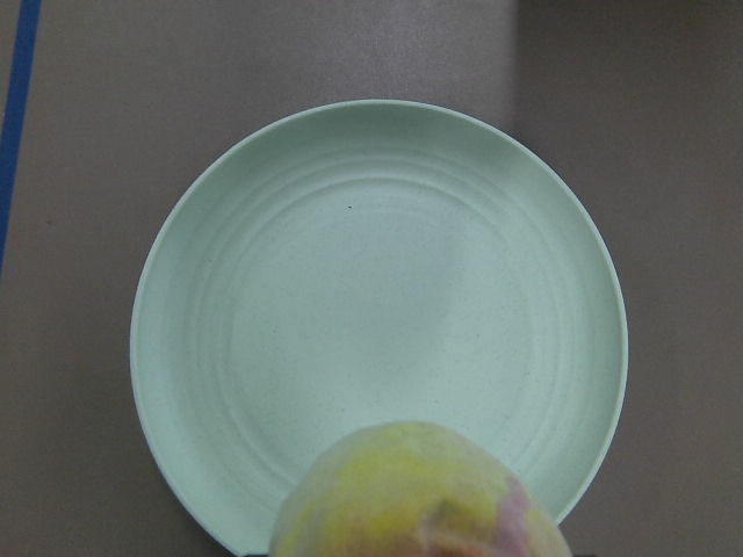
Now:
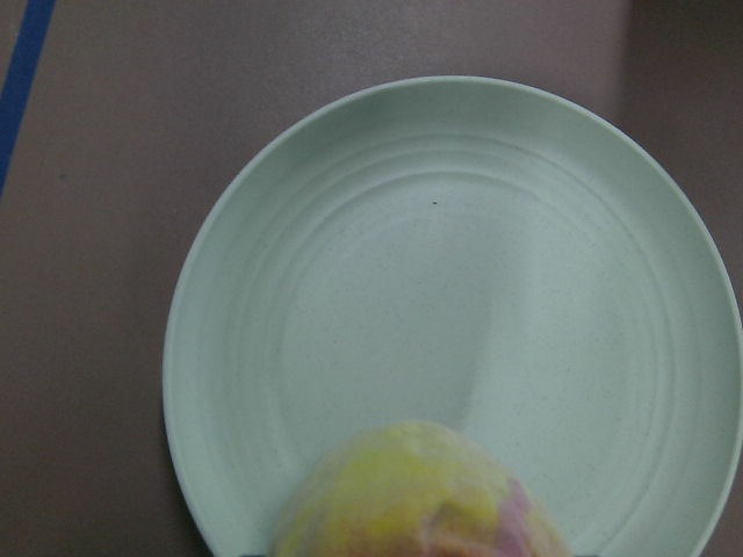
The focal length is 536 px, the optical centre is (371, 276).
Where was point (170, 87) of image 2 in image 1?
[121, 138]
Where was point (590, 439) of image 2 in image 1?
[503, 392]
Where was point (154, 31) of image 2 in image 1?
[104, 94]
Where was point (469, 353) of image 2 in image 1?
[390, 329]
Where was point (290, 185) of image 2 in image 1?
[220, 208]
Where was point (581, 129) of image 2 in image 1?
[465, 127]
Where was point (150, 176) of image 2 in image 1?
[113, 213]
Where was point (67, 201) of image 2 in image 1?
[52, 241]
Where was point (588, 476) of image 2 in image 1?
[503, 424]
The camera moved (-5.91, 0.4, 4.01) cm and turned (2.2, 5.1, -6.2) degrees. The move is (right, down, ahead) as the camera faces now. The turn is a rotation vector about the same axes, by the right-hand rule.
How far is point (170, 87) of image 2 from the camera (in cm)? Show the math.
In image 1: (121, 138)
Lens distortion: small
Without the rotation = (121, 138) rotated by (-2.2, -5.1, 6.2) degrees = (80, 124)
Shift in x = 80 - 170 = -90 px
Pixels from centre = 80 - 371 = -291 px
Depth = (focal length * move right - pixels from centre * move ahead) / shift = (536 * (-5.91) - (-291) * 4.01) / (-90) = (-3167.76 - (-1166.91)) / (-90) = -2000.85 / (-90) = 22.2 cm
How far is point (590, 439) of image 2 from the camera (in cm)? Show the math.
In image 1: (503, 392)
Lens distortion: small
Without the rotation = (503, 392) rotated by (-2.2, -5.1, 6.2) degrees = (440, 423)
Shift in x = 440 - 590 = -150 px
Pixels from centre = 440 - 371 = 69 px
Depth = (focal length * move right - pixels from centre * move ahead) / shift = (536 * (-5.91) - 69 * 4.01) / (-150) = (-3167.76 - 276.69) / (-150) = -3444.45 / (-150) = 23.0 cm
